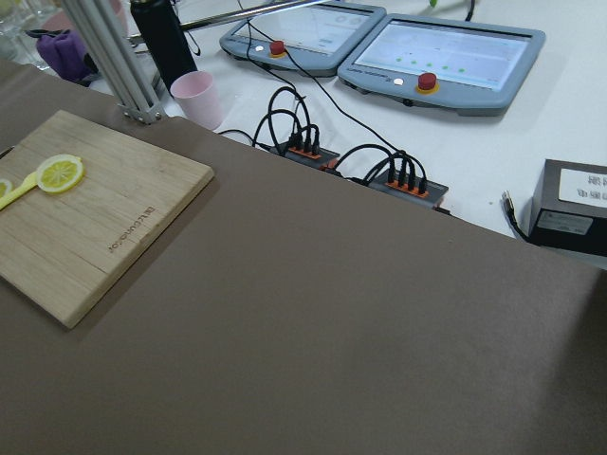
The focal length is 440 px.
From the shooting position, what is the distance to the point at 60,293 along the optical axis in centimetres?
46.7

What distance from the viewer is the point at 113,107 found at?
2.263 ft

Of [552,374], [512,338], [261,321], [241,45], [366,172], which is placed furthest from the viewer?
[241,45]

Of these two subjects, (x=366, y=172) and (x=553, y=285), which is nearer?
(x=553, y=285)

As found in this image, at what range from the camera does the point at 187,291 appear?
1.509ft

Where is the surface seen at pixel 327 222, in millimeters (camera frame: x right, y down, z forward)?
(25, -4, 483)

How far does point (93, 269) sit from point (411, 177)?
0.396 metres

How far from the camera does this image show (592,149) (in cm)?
60.7

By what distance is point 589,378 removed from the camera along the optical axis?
0.342 meters

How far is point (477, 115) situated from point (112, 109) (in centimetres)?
57.1

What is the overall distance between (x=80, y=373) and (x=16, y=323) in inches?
4.48

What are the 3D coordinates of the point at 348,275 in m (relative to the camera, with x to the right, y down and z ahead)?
(0.044, 0.049, 0.437)

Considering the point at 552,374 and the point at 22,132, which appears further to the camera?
the point at 22,132

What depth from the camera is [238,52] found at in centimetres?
87.9

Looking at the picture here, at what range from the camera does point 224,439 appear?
0.363 m

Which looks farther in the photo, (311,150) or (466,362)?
(311,150)

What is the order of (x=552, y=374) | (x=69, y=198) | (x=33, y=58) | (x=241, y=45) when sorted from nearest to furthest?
(x=552, y=374)
(x=69, y=198)
(x=241, y=45)
(x=33, y=58)

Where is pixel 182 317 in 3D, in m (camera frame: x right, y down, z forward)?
(-0.123, 0.092, 0.442)

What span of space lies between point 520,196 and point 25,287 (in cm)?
61.0

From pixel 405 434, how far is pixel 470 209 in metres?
0.333

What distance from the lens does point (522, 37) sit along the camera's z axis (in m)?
0.746

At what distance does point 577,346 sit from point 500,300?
6.8 cm

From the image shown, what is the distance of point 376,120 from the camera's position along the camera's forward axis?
72.4cm
